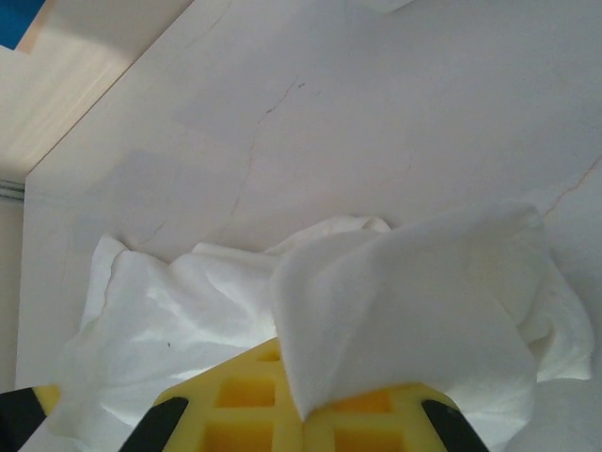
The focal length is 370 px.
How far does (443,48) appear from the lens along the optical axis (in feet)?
0.884

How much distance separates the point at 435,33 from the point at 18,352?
2.677 feet

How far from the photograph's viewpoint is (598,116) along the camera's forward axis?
0.209 meters

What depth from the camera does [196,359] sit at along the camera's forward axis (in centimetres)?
35.0

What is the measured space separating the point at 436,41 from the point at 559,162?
125mm

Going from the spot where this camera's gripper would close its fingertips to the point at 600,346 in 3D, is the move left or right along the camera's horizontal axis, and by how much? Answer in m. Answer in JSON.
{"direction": "right", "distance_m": 0.158}

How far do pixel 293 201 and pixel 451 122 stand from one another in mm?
144

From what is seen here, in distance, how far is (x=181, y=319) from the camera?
362 millimetres

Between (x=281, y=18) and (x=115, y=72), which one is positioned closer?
(x=281, y=18)

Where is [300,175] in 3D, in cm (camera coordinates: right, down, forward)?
(0.1, -4.5, 33.3)

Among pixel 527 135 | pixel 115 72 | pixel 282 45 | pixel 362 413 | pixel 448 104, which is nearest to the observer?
pixel 362 413

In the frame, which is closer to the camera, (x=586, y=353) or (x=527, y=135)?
(x=586, y=353)

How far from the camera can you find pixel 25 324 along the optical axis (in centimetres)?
66.3

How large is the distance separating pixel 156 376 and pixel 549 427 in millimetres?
337

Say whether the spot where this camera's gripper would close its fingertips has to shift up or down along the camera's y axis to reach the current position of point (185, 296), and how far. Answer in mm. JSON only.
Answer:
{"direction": "down", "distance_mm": 35}

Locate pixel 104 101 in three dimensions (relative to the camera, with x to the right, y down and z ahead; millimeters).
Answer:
(-318, -204, 600)

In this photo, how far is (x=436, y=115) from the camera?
266mm

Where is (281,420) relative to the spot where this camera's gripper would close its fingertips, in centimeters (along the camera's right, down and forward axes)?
(-0.4, -0.3, -3.5)

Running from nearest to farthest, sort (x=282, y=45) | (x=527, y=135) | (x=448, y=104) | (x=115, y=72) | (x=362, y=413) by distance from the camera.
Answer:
(x=362, y=413) < (x=527, y=135) < (x=448, y=104) < (x=282, y=45) < (x=115, y=72)

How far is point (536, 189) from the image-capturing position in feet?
0.727

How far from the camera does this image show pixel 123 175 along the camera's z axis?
0.527 meters

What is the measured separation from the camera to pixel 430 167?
10.35 inches

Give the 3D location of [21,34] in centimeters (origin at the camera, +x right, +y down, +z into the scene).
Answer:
(-36.9, -25.4, 48.7)

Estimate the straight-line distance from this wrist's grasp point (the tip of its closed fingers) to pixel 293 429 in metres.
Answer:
0.037

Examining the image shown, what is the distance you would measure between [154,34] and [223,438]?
1.931 ft

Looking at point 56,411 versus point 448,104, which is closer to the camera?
point 448,104

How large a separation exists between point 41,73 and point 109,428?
0.507m
